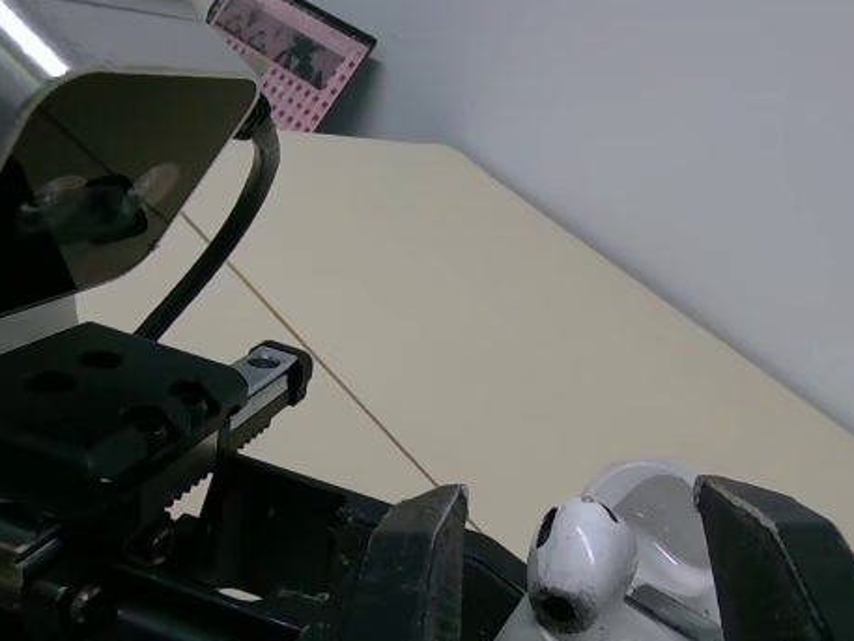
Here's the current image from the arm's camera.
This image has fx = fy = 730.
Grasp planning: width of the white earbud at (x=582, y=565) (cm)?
Maybe 1.5 cm.
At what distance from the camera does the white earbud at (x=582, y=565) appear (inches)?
The white earbud at (x=582, y=565) sits about 3.9 in away.
